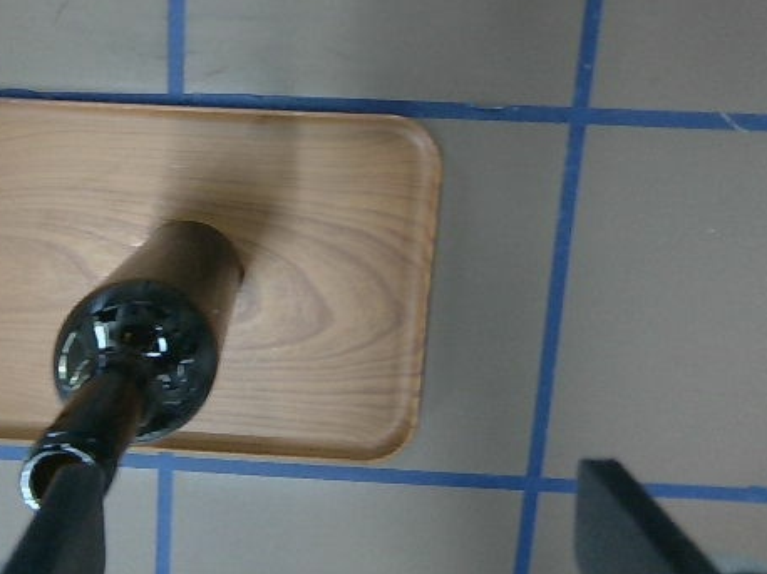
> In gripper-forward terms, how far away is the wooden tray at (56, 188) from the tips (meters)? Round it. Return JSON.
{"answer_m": 0.33}
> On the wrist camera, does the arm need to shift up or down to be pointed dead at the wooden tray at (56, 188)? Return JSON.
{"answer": "up"}
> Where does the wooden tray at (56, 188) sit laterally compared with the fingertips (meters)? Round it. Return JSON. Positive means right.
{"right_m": -0.15}
